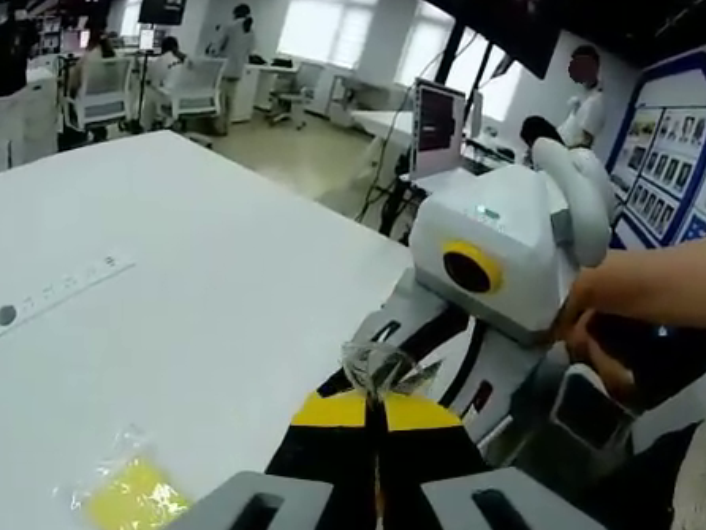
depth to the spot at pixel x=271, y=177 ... 2.76 m
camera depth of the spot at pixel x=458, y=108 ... 0.89 m
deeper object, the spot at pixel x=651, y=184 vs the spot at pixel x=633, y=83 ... the spot at pixel x=633, y=83
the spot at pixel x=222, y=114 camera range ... 3.27 m
